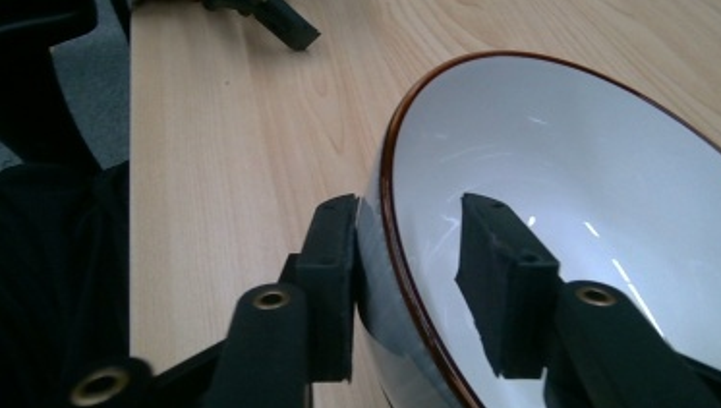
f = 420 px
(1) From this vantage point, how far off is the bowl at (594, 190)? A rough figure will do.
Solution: approximately 156 millimeters
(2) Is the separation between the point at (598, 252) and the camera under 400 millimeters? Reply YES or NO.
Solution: YES
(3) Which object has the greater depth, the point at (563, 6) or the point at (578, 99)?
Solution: the point at (563, 6)
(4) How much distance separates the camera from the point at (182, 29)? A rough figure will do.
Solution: approximately 320 millimeters
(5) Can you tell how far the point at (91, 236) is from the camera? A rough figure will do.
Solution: approximately 290 millimeters
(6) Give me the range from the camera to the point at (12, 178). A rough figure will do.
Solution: approximately 302 millimeters
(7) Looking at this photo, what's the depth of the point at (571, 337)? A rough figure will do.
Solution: approximately 60 millimeters
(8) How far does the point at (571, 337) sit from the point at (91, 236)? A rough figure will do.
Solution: approximately 313 millimeters
